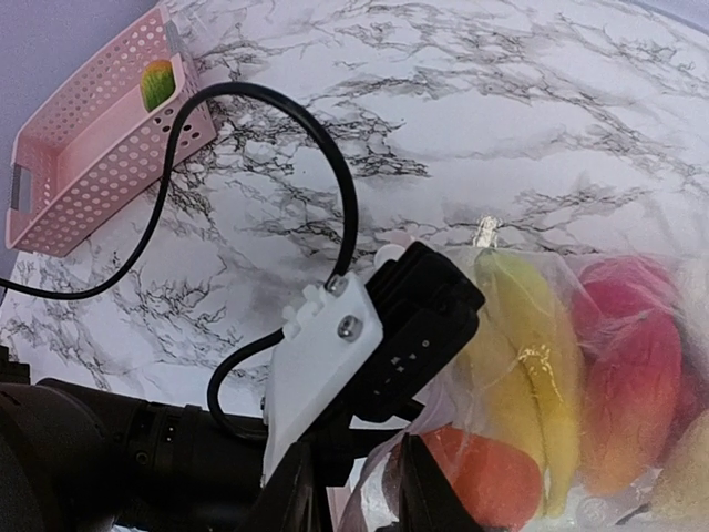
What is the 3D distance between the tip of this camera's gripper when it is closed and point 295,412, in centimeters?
2.1

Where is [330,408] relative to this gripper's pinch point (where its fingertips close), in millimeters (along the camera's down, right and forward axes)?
(-7, -7, 16)

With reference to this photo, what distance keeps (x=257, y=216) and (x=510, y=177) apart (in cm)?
22.0

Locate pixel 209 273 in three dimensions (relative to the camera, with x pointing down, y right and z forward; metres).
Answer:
(0.009, -0.124, 0.332)

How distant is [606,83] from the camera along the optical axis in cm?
28.3

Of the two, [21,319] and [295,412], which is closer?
[295,412]

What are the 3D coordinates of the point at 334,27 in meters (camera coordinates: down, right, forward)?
(-0.268, -0.014, 0.379)

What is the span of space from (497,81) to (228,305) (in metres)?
0.319

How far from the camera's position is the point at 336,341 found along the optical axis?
105 mm

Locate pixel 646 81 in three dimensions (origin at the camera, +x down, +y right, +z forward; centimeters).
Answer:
(-18.3, 30.4, 27.2)

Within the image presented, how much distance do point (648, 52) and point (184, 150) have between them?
0.514 meters

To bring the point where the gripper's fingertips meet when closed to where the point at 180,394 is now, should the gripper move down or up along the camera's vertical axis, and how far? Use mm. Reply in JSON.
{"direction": "down", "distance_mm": 67}

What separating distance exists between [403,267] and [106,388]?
37.2 cm

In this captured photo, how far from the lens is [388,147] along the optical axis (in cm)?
32.0

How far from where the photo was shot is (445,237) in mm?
288

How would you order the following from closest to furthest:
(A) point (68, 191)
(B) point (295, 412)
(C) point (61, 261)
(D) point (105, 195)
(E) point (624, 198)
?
(B) point (295, 412)
(E) point (624, 198)
(A) point (68, 191)
(D) point (105, 195)
(C) point (61, 261)

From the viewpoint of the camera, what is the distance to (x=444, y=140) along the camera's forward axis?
0.309 meters

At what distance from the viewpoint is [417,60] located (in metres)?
0.338

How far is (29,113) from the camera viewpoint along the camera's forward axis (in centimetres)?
44.7

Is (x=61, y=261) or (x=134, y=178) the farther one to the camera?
(x=61, y=261)

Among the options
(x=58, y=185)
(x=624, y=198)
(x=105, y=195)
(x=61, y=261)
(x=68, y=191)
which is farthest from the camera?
(x=58, y=185)

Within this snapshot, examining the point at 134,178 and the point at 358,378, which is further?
the point at 134,178

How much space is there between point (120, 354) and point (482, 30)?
0.503 metres

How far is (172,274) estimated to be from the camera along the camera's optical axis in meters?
0.343

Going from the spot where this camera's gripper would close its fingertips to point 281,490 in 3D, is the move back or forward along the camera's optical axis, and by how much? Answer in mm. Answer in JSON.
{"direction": "back", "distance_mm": 25}

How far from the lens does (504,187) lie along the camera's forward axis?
28.6 centimetres

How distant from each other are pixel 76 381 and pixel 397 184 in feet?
1.324
